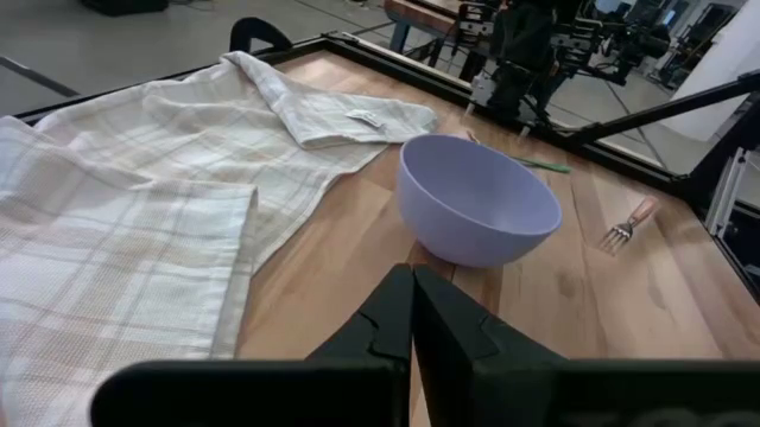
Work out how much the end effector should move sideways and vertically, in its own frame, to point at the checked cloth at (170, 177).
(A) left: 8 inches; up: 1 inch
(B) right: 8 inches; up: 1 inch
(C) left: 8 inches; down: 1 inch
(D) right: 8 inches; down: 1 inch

C

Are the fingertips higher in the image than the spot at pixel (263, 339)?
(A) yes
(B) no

A

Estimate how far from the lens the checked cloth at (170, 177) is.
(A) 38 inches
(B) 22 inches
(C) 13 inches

C

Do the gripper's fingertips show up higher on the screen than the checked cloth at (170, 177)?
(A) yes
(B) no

B

